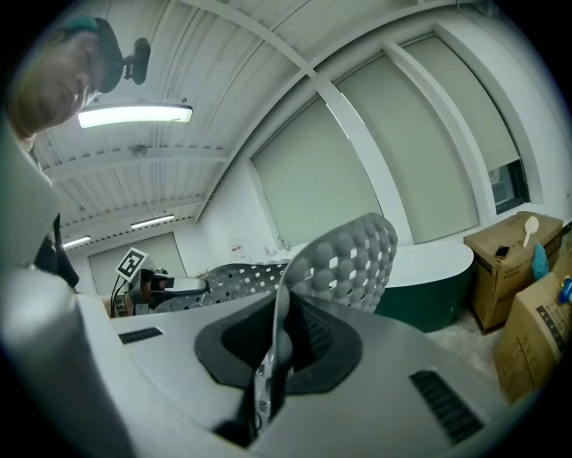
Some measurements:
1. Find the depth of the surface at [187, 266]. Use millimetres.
Roughly 3899 mm
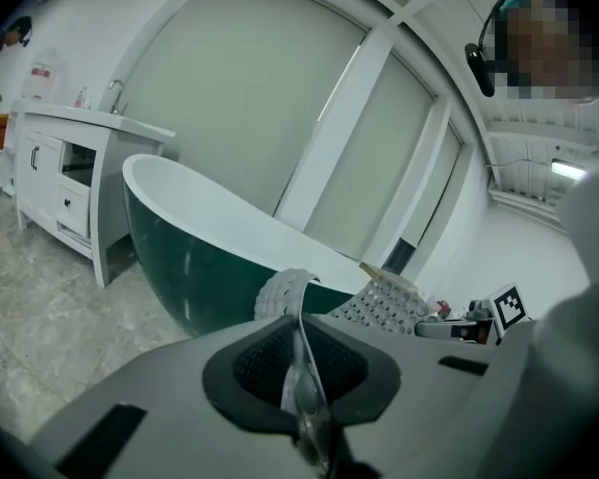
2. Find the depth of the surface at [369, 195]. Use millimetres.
Roughly 1347 mm
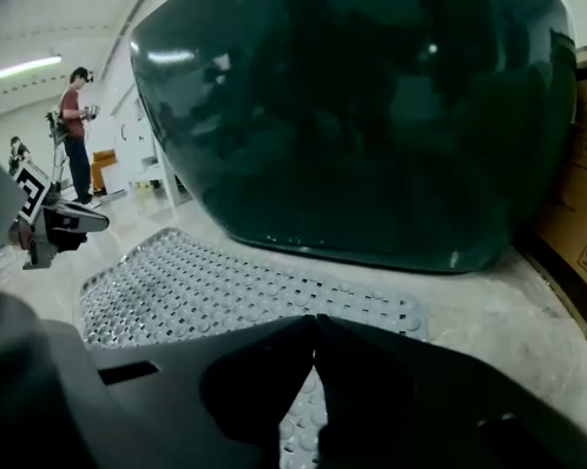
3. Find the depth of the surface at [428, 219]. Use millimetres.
Roughly 226 mm
